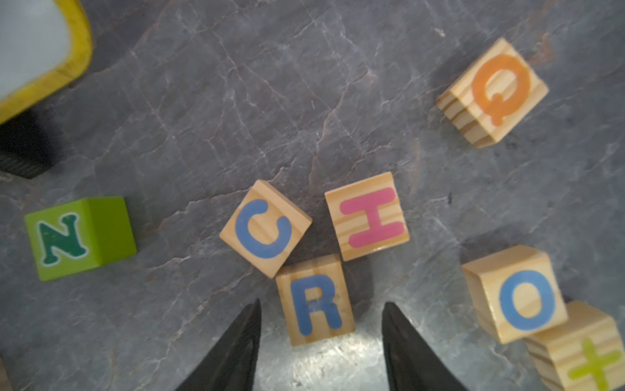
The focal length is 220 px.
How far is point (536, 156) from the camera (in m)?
0.105
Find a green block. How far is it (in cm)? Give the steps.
Position in the image: (79, 232)
Edges: (72, 202), (89, 269)
Apparent size = sqrt((89 - 72)**2 + (269 - 202)**2) = 69 px
Real size ~ 2.8 cm
Distance = focal length * real size / apparent size = 220 * 2.8 / 69 = 8.9 cm
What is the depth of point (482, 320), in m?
0.102
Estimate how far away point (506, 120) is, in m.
0.092
